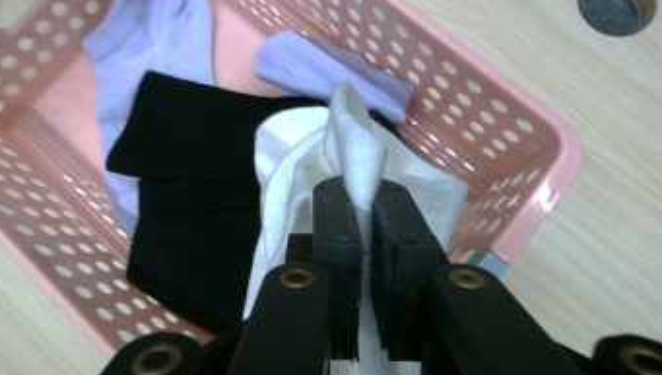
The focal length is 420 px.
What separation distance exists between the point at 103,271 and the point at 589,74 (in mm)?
319

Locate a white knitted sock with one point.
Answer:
[365,158]

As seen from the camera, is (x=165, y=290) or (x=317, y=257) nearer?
(x=317, y=257)

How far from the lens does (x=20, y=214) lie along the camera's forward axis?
0.21m

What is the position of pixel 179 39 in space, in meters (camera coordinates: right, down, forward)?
(-0.103, -0.100, 0.283)

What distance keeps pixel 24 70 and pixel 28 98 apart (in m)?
0.02

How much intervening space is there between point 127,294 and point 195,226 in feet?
0.17

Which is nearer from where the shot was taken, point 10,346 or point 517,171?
point 517,171

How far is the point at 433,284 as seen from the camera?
0.234 feet

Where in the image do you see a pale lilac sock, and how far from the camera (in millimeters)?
(142, 41), 283 millimeters

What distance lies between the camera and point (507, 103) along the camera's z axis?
0.650ft

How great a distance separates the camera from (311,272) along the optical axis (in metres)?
0.07

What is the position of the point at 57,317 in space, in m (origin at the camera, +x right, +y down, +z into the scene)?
(-0.176, 0.084, 0.265)

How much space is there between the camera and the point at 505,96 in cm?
19.4

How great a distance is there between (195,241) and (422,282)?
0.19m

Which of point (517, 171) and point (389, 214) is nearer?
point (389, 214)

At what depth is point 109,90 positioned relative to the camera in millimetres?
275

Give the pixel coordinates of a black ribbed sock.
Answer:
(191, 170)

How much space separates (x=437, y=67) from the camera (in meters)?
0.21

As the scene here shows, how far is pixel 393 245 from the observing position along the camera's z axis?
0.08 m
